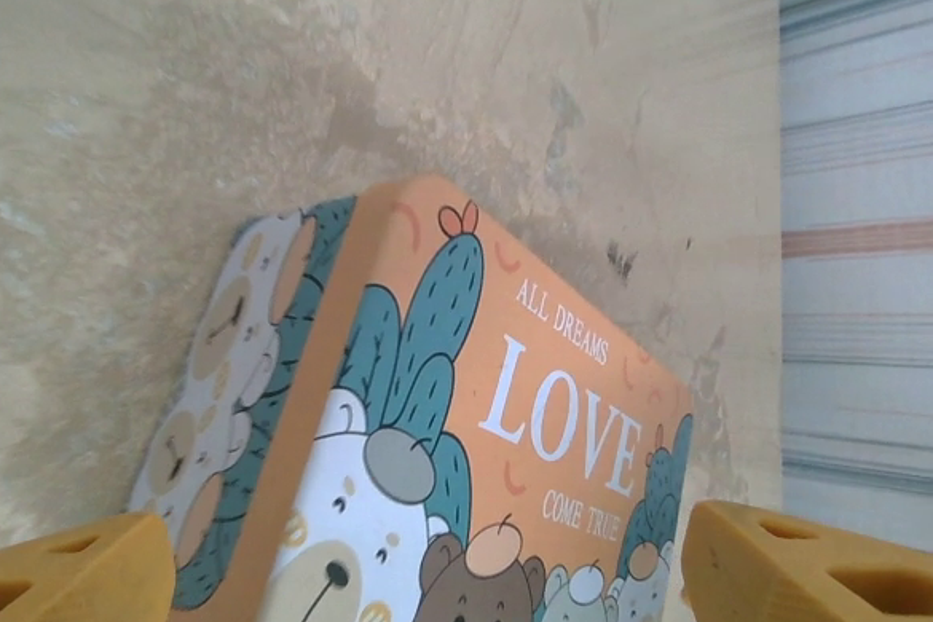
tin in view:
yes
